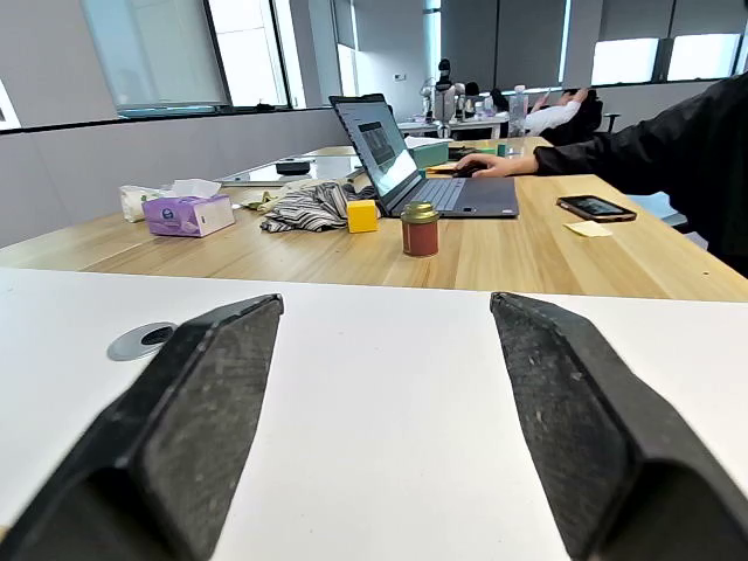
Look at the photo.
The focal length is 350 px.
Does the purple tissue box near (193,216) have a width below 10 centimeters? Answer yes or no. yes
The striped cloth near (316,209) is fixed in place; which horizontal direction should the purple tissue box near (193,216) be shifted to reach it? right
